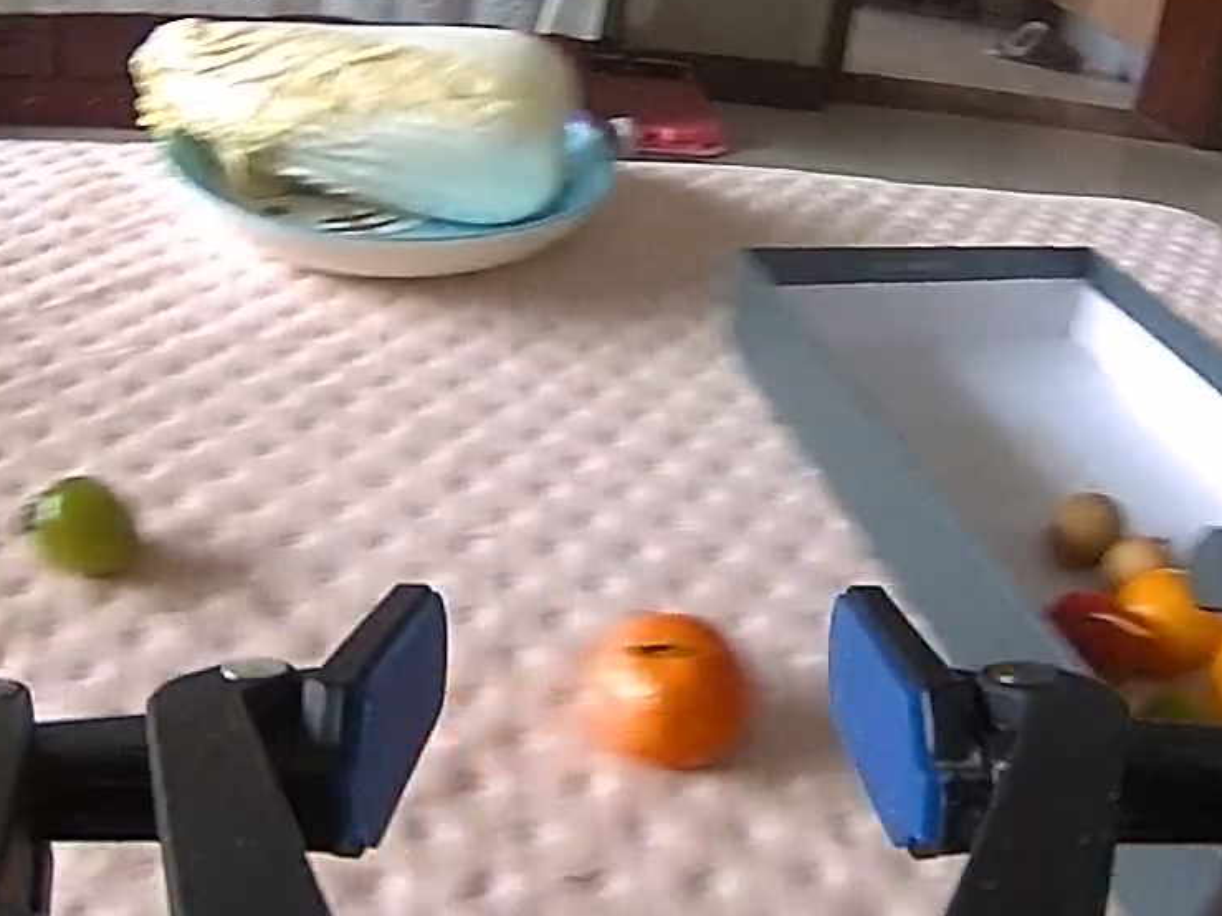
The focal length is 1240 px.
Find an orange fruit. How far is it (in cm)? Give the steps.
Pixel: (665, 695)
Edges: (582, 668), (749, 710)
Size in pixels = √((749 - 582)² + (710 - 668)²) = 172 px
Real size ≈ 4.1 cm
Depth = focal length · real size / size in pixels = 1240 · 4.1 / 172 = 29.6 cm
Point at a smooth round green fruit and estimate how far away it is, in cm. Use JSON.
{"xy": [78, 524], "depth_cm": 30.5}
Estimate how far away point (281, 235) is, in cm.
46.0
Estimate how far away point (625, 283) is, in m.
0.522
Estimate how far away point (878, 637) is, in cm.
12.8
